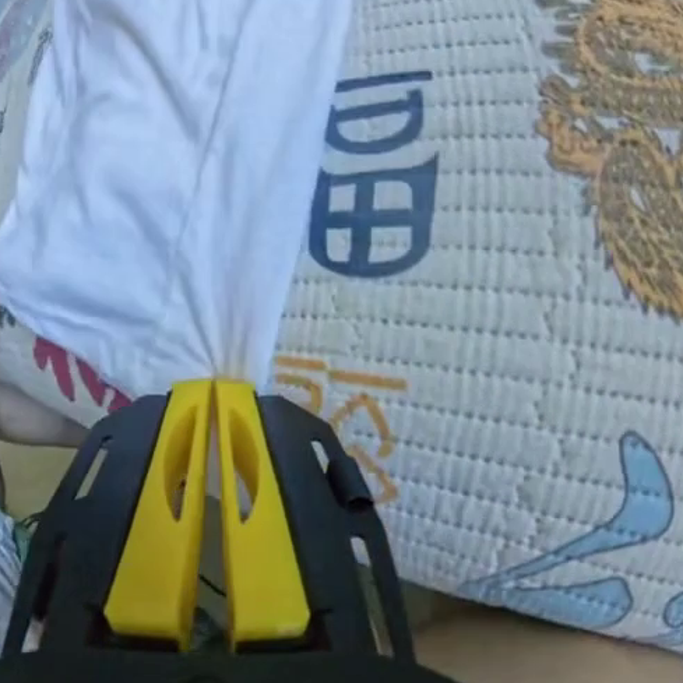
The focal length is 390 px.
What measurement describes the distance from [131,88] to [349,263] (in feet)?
0.477

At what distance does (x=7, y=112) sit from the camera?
235 mm

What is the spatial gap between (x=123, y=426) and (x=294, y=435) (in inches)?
1.72

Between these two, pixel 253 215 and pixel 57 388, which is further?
pixel 57 388

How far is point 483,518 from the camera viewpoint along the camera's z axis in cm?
10.9

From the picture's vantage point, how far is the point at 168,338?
5.99 inches

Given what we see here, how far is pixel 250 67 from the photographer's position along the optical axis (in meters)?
0.135

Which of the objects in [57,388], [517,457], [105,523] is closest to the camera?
[105,523]

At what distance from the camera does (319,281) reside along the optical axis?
0.129 m

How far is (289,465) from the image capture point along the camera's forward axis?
85mm

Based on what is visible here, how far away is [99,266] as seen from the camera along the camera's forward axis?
6.16 inches

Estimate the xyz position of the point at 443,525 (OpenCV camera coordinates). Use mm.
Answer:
(34, 54, 114)

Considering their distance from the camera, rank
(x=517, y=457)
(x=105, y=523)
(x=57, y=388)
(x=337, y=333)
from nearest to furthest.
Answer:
(x=105, y=523) < (x=517, y=457) < (x=337, y=333) < (x=57, y=388)

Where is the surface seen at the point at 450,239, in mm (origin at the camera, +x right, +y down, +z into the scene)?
(32, -29, 114)

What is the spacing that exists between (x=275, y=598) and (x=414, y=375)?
75mm

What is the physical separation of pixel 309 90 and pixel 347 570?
14.7 centimetres

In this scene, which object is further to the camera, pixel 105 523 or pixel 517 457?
pixel 517 457

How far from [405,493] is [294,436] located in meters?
0.046

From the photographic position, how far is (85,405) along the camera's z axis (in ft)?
0.624

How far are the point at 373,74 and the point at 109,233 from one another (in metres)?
0.130

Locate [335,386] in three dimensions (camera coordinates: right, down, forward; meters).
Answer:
(-0.002, 0.014, 0.127)

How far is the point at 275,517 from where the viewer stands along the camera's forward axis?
0.238 feet

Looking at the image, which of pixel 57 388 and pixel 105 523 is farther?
pixel 57 388
